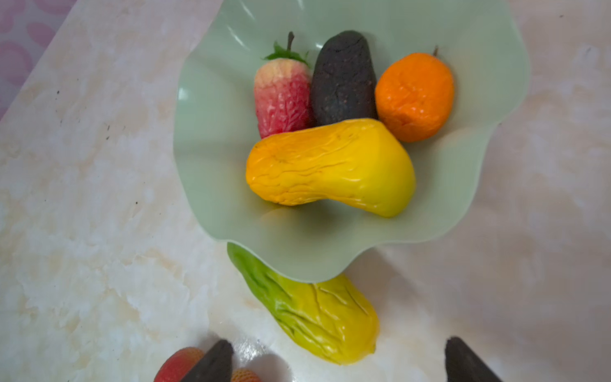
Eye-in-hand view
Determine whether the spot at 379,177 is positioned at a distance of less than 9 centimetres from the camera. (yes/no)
no
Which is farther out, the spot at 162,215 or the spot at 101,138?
the spot at 101,138
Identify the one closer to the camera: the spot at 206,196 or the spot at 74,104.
the spot at 206,196
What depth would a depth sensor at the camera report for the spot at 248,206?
about 19.1 centimetres
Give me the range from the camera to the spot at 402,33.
about 20.8 centimetres
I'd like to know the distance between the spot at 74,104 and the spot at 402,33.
about 41.3 centimetres
